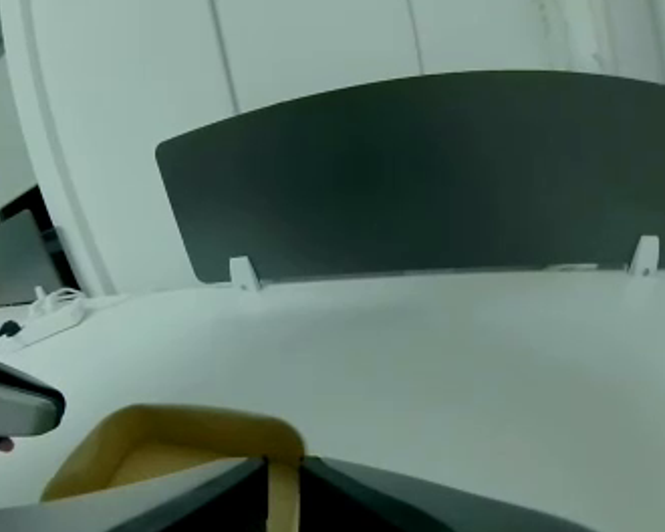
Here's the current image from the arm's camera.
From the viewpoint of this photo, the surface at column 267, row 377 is 28 centimeters away.
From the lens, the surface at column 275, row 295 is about 44 centimeters away.
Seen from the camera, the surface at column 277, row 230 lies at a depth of 43 centimeters.
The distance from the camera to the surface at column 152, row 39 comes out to 45 centimeters.
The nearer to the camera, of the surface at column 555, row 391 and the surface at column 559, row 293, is the surface at column 555, row 391.
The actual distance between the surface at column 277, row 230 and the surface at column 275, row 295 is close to 9 centimeters.
